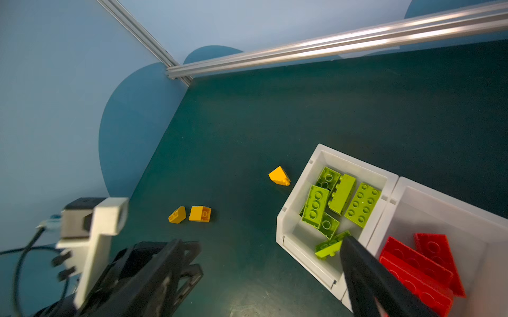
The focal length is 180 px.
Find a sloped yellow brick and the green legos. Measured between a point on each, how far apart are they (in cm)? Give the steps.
Sloped yellow brick: at (279, 176), depth: about 37.8 cm
Green legos: at (340, 197), depth: about 30.5 cm
Gap in the image plane: about 9.7 cm
Depth gap = 37.8 - 30.5 = 7.3 cm
Straight-line distance = sqrt(gap in the image plane^2 + depth gap^2) = sqrt(9.7^2 + 7.3^2) = 12.1 cm
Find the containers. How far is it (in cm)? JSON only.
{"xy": [305, 258], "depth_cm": 28.7}
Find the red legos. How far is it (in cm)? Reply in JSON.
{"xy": [420, 260], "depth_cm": 22.3}
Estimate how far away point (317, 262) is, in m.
0.28
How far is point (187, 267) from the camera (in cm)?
19.6
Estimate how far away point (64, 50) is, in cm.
51.4
